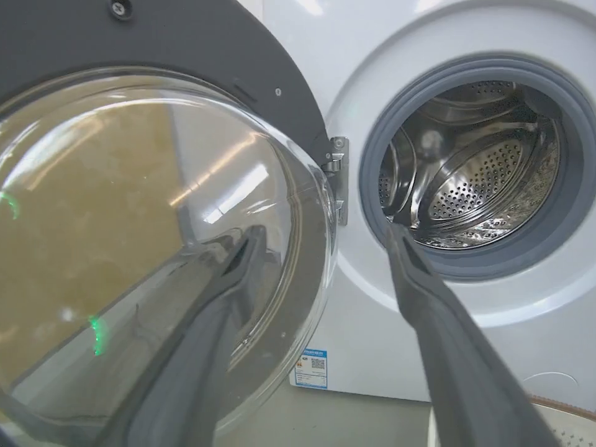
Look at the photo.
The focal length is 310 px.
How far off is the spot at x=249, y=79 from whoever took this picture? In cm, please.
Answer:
27.0
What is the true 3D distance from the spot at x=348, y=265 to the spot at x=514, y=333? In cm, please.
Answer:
30.2
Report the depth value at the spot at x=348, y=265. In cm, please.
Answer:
50.5
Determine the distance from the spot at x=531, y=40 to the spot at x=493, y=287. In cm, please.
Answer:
36.1
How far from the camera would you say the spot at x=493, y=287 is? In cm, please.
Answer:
46.4
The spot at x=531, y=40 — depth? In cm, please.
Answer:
32.3
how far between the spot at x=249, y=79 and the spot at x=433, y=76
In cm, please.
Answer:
24.8
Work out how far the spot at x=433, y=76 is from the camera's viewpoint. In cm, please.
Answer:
37.0
